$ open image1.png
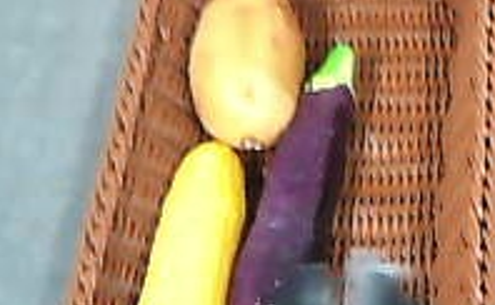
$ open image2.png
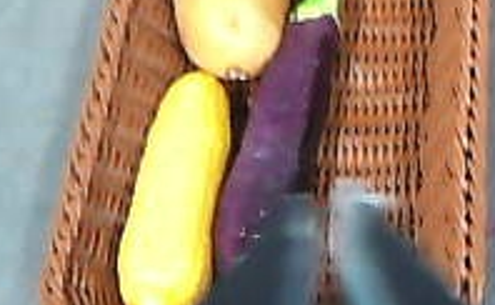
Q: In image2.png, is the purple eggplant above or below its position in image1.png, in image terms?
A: above
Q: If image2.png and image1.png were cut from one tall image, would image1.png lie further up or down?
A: up
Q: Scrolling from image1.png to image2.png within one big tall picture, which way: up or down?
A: down
